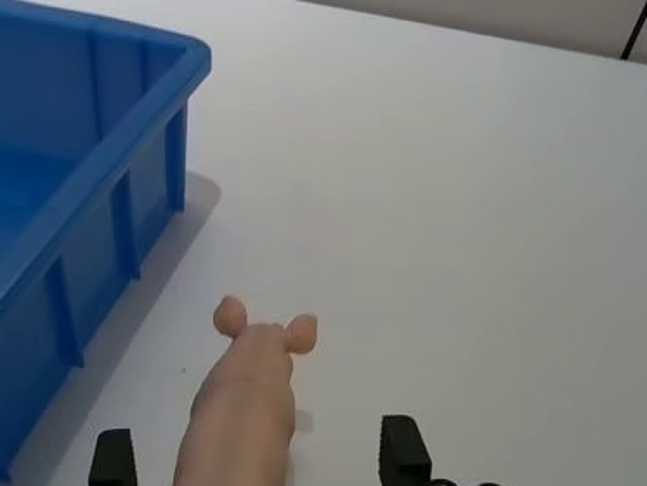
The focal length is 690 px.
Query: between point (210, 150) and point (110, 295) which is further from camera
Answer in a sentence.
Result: It's point (210, 150).
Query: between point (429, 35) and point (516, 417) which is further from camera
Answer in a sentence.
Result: It's point (429, 35).
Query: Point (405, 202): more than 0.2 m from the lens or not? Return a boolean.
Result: true
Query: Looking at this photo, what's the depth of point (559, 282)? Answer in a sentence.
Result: Point (559, 282) sits about 0.31 m away.
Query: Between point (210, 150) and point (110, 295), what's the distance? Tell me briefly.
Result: Best guess: 0.12 m.
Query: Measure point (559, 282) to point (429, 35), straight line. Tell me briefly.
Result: ~0.23 m
